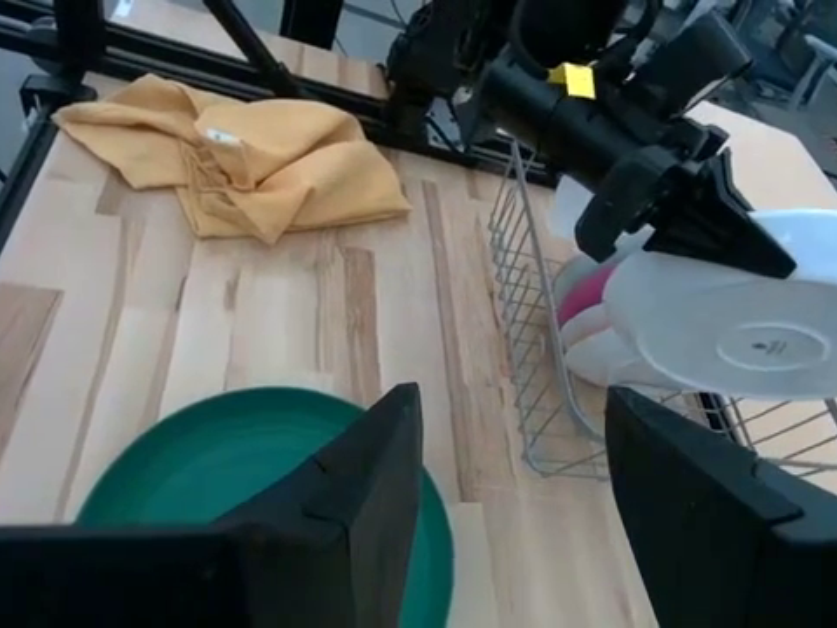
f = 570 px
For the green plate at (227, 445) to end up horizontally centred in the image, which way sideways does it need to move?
Right.
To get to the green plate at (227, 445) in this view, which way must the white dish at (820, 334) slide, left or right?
Left.
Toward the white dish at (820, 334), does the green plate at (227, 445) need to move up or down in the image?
Up.
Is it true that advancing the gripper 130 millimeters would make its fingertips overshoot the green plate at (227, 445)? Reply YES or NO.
NO.
